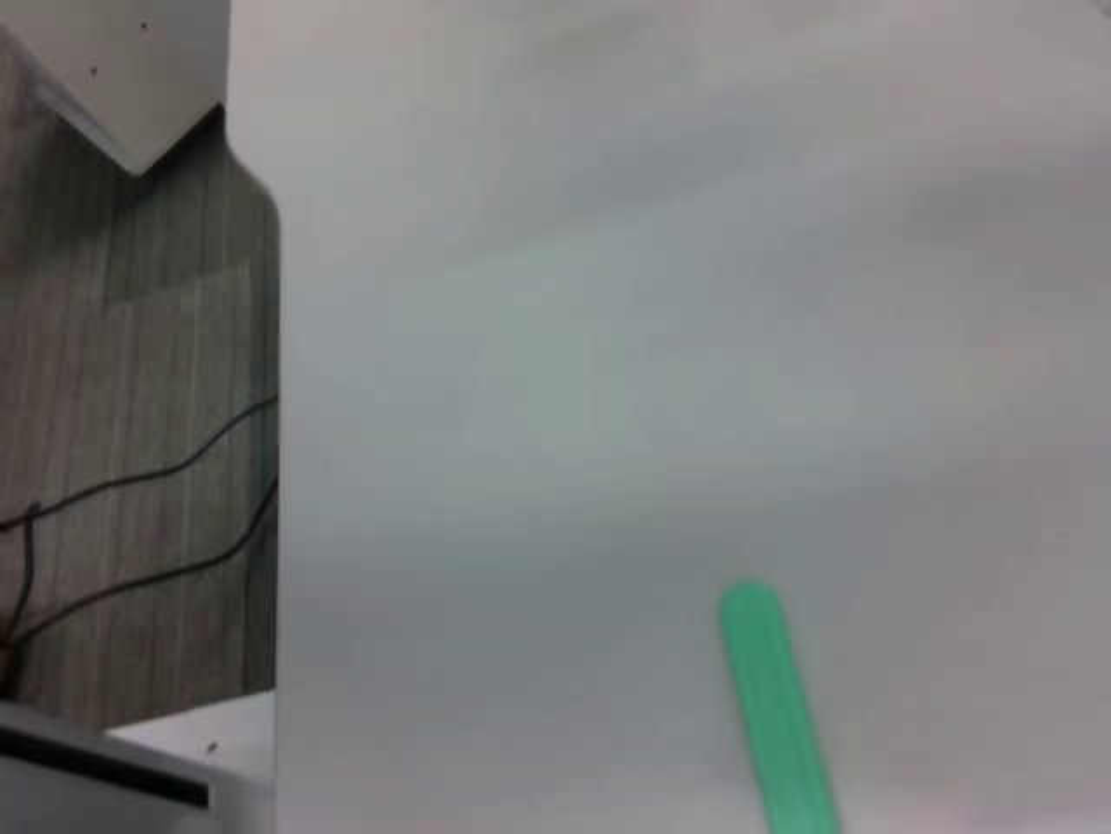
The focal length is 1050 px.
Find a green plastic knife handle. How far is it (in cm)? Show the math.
Pixel: (795, 794)
Endpoints: (745, 720), (805, 704)
Span in the image = sqrt((805 - 745)^2 + (720 - 704)^2) = 62 px
True span ≈ 1.5 cm
Distance from the camera = focal length * true span / span in the image = 1050 * 1.5 / 62 = 25.4 cm
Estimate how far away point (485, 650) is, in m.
0.29
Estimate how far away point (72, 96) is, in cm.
150.4
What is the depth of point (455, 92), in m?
0.40
